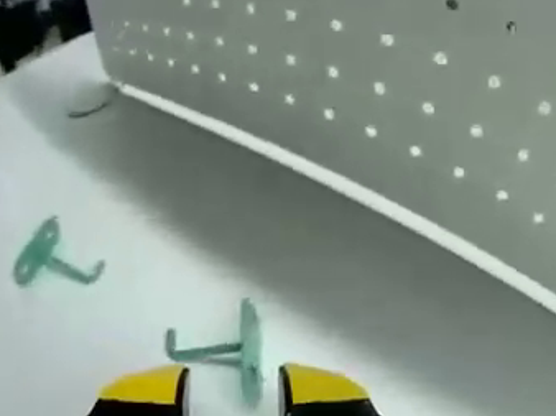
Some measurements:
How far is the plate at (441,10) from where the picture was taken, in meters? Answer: 0.116
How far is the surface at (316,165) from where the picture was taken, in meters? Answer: 0.219
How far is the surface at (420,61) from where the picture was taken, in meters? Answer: 0.137
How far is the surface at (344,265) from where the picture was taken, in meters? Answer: 0.181
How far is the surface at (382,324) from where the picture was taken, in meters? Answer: 0.158
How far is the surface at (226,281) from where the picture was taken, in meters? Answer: 0.172
